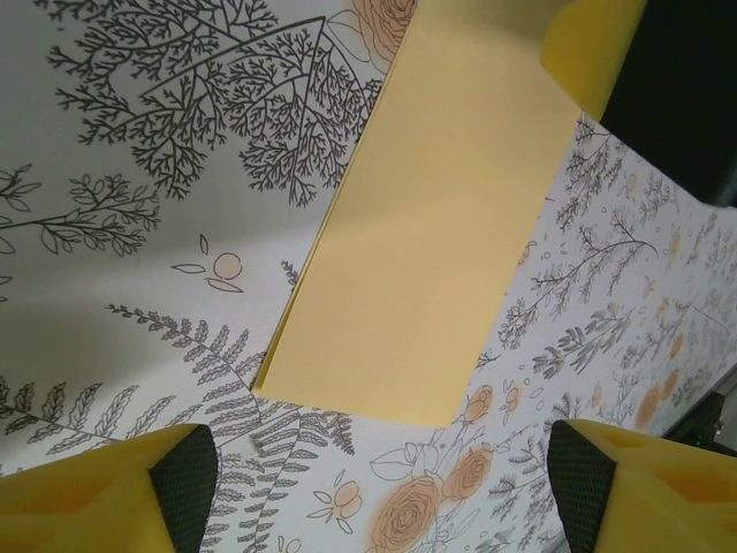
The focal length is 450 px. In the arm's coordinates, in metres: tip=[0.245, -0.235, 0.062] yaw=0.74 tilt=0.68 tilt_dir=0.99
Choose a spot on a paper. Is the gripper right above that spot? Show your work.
Paper: at (385, 325)
Going straight down, the gripper lands at: (275, 358)
Gap right in the picture ≈ 0.040 m
Gap up in the picture ≈ 0.000 m
Picture right, in the arm's axes = (cos(yaw), sin(yaw)) = (cos(0.74), sin(0.74)) = (0.738, 0.674)
Picture up, in the arm's axes = (-sin(yaw), cos(yaw)) = (-0.674, 0.738)
Move = gap right · picture right + gap up · picture up = 0.040 · (0.738, 0.674) + 0.000 · (-0.674, 0.738) = (0.030, 0.027) m
New position = tip + move = (0.245, -0.235) + (0.030, 0.027) = (0.275, -0.208) m
Length of the move = √(0.030² + 0.027²) = 0.040 m
Lined up (within 0.02 m)? 0.040 ≥ 0.02, so no
